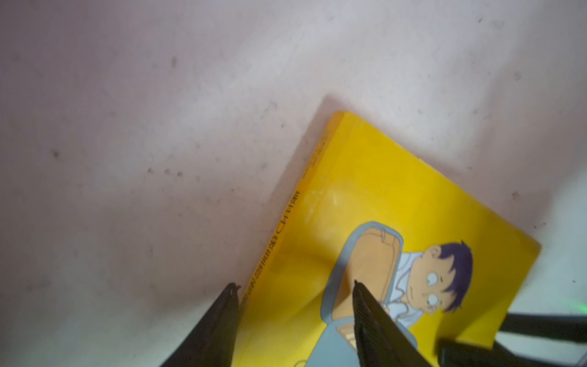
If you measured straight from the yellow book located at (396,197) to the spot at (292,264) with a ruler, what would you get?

~58 mm

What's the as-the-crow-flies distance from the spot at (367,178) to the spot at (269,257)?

~55 mm

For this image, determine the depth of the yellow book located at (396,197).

~99 mm

